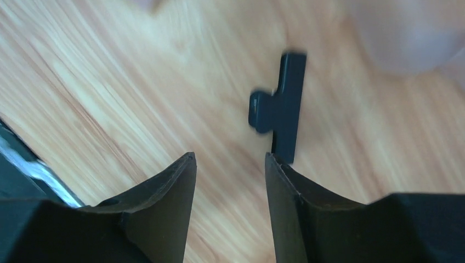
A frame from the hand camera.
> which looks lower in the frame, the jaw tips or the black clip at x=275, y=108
The jaw tips.
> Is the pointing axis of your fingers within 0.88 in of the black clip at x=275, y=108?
No.
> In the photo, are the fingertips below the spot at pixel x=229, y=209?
No.
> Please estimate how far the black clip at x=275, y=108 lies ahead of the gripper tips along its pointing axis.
Approximately 5.7 cm.
